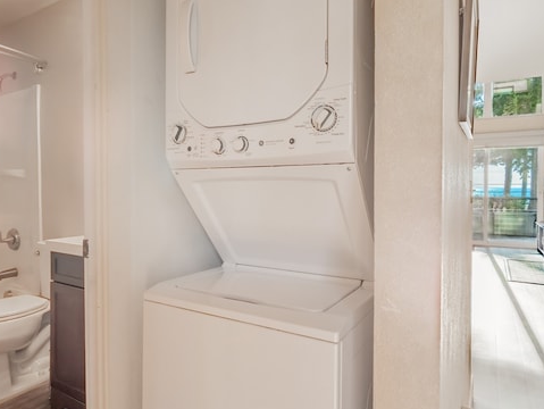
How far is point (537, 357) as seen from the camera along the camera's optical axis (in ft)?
9.14

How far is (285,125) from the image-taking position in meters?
1.08

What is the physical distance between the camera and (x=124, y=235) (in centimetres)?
127

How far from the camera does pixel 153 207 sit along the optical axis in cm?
137

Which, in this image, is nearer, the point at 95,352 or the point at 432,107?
the point at 432,107

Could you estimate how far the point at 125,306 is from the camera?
1.28 metres

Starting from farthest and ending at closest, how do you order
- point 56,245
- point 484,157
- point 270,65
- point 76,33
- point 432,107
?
point 484,157 > point 76,33 > point 56,245 > point 270,65 > point 432,107

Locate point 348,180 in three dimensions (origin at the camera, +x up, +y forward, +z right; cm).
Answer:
(6, 106, 20)

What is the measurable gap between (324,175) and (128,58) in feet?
2.50

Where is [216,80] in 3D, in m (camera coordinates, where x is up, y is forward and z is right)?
(0.38, 1.20, -0.17)

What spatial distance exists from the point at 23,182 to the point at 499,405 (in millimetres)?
3405

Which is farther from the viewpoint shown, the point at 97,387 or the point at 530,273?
the point at 530,273

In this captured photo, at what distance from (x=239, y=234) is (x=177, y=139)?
1.32ft

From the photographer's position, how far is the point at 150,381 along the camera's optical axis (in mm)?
1226

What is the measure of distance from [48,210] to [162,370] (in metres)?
2.02

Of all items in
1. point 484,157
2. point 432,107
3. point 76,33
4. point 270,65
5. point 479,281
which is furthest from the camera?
point 484,157

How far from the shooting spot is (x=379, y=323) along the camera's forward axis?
888mm

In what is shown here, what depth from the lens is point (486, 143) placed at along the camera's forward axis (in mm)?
7883

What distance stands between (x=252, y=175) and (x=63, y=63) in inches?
84.0

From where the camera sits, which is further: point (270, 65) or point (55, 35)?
point (55, 35)

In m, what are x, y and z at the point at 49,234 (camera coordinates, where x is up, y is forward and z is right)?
(-0.21, 2.72, -1.58)

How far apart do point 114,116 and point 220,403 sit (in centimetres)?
93

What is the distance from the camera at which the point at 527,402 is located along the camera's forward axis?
2.19 m
